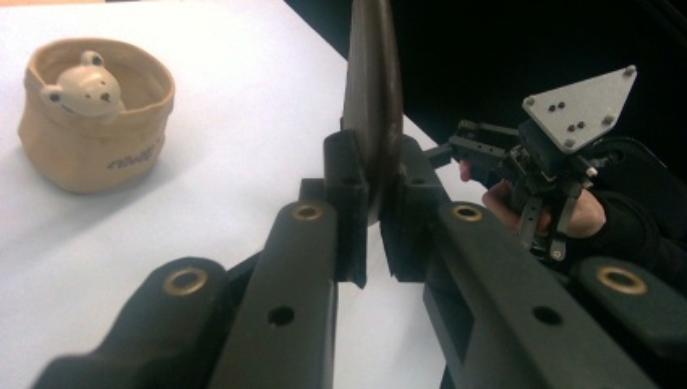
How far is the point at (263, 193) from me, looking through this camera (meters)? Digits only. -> 0.331
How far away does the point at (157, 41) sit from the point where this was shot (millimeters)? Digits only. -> 373
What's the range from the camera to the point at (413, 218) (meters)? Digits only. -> 0.087
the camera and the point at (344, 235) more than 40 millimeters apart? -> Yes.
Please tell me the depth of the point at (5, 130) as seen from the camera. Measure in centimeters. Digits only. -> 24.4
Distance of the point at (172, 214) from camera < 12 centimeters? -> No.
